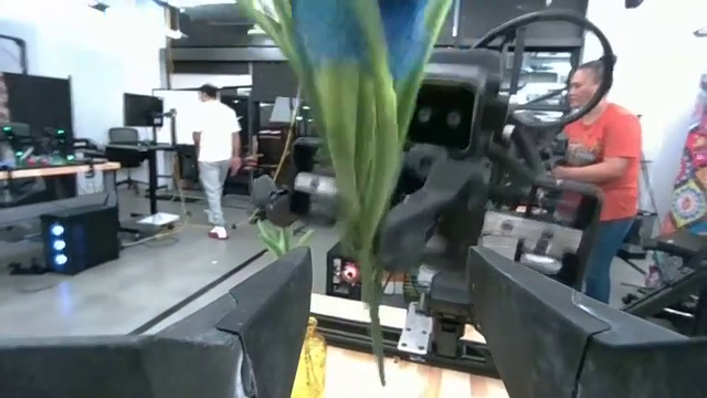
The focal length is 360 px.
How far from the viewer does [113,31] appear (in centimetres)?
431.9

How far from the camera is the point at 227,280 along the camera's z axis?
121.48 inches

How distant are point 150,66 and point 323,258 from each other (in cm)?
353.6

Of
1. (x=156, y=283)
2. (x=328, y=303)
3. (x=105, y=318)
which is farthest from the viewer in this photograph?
(x=156, y=283)

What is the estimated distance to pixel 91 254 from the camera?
10.305 feet

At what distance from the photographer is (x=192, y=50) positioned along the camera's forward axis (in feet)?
15.798

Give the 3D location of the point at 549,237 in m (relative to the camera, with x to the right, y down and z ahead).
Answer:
(0.104, 0.019, 0.193)

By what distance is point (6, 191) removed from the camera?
2.731m

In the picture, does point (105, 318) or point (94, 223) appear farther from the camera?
point (94, 223)

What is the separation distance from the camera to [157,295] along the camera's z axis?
2.766 metres

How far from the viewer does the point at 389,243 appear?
0.482ft

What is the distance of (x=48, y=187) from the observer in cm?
312.8

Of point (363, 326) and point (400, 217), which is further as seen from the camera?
point (363, 326)

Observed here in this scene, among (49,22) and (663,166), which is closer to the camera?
(663,166)

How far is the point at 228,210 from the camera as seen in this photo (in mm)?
5198

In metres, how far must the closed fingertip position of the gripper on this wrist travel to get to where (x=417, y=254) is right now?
0.064

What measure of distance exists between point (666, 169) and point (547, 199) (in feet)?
14.365

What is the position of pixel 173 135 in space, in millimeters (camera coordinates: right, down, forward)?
(-2113, -775, 4104)

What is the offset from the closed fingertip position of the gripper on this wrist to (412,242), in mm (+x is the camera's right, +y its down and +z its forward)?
(15, -1, 54)

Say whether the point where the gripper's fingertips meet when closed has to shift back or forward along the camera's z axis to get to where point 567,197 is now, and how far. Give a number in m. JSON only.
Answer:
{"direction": "forward", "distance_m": 0.089}

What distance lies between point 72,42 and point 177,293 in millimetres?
3337

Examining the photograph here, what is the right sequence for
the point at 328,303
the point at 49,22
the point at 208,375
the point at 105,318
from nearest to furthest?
1. the point at 208,375
2. the point at 328,303
3. the point at 105,318
4. the point at 49,22

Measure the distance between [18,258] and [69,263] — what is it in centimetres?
57.0

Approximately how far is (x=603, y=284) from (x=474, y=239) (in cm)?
214.1

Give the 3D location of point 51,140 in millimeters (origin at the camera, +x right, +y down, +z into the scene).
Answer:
(-2718, -548, 3144)

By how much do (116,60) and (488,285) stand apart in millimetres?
5528

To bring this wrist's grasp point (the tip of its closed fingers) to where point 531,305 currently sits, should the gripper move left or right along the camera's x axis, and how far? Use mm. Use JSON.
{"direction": "right", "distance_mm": 26}
